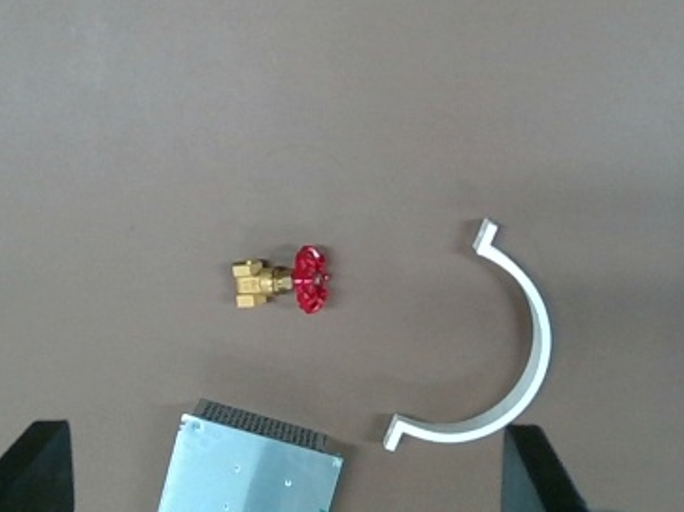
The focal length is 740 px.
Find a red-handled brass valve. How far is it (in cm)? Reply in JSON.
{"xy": [261, 282], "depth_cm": 57.0}
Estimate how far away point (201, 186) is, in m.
0.592
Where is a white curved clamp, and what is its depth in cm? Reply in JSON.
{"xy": [450, 433], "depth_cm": 57.6}
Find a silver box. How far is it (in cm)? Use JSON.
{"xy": [248, 486], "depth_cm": 56.9}
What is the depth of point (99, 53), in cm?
58.5
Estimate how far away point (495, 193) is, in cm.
58.5
